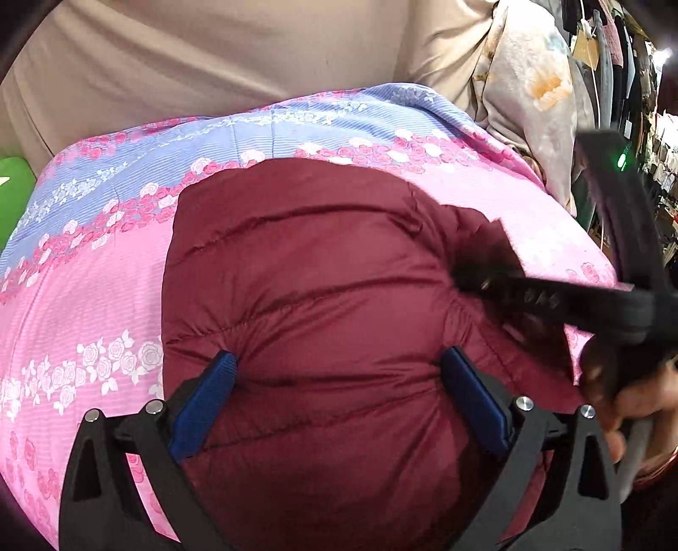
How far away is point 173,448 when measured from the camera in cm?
4.9

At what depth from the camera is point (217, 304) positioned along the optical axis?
126 millimetres

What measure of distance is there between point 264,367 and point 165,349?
61mm

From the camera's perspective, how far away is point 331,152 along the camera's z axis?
1.363 feet

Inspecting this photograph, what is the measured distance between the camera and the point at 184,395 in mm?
68

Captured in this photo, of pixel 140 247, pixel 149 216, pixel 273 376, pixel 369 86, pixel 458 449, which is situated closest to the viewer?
pixel 458 449

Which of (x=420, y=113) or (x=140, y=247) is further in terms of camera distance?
(x=420, y=113)

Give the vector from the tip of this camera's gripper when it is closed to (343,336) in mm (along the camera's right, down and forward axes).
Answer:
(2, -9, -20)

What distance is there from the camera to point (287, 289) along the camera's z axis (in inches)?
4.81

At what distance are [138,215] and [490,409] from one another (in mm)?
454

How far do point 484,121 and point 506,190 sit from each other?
28.4 centimetres

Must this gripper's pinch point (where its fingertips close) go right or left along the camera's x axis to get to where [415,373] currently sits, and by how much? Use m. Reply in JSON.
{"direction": "right", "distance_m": 0.033}

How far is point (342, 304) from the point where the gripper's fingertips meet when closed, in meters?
0.025

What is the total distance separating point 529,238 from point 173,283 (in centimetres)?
42.3

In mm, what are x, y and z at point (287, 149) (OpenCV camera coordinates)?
(-87, -219, 410)

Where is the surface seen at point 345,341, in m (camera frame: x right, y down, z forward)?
(0.003, 0.028, 0.110)

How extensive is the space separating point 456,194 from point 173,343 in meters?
0.398

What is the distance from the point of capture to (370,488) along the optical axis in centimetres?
7.0

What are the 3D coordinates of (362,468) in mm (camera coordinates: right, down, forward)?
(9, 70, 76)

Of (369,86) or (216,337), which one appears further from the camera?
(369,86)

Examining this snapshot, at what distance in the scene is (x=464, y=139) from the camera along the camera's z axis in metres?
0.474

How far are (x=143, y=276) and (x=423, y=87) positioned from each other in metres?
0.650

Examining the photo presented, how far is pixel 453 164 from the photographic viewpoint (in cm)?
42.5

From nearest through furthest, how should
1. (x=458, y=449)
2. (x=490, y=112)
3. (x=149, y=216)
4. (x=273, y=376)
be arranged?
(x=458, y=449) → (x=273, y=376) → (x=149, y=216) → (x=490, y=112)

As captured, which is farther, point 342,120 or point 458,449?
point 342,120

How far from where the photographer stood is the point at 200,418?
6.9 cm

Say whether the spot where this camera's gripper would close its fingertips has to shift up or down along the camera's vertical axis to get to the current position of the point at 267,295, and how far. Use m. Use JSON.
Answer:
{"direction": "up", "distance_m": 0.025}
